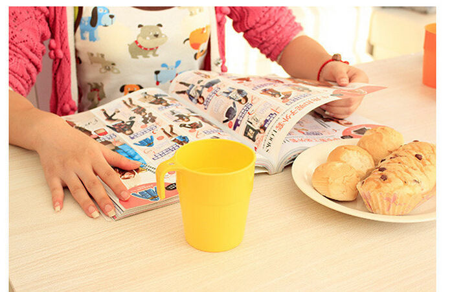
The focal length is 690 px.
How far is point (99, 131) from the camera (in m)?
0.880
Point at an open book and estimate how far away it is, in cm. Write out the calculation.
Location: (217, 117)
Opposite edges: (72, 125), (380, 89)
Apparent span = sqrt((380 - 72)^2 + (125 - 89)^2) = 310 px
Physical span ≈ 39.6 cm
Depth = focal length * physical span / apparent span = 690 * 39.6 / 310 = 88.1 cm
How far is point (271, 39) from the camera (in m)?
1.205
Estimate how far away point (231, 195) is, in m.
0.658
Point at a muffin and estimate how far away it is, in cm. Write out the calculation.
Location: (401, 180)
Opposite edges: (368, 208), (435, 151)
Apparent span = sqrt((435 - 368)^2 + (208 - 151)^2) = 88 px
Physical span ≈ 9.2 cm
Depth = focal length * physical span / apparent span = 690 * 9.2 / 88 = 72.1 cm
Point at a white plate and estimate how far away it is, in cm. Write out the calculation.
Location: (353, 206)
Opposite edges: (293, 162), (434, 219)
Apparent span = sqrt((434 - 293)^2 + (219 - 162)^2) = 152 px
Physical span ≈ 16.6 cm
Depth = focal length * physical span / apparent span = 690 * 16.6 / 152 = 75.4 cm
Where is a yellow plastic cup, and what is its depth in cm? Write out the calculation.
Location: (212, 191)
Opposite edges: (207, 139), (216, 250)
Apparent span = sqrt((216 - 207)^2 + (250 - 139)^2) = 111 px
Physical span ≈ 11.0 cm
Depth = focal length * physical span / apparent span = 690 * 11.0 / 111 = 68.4 cm
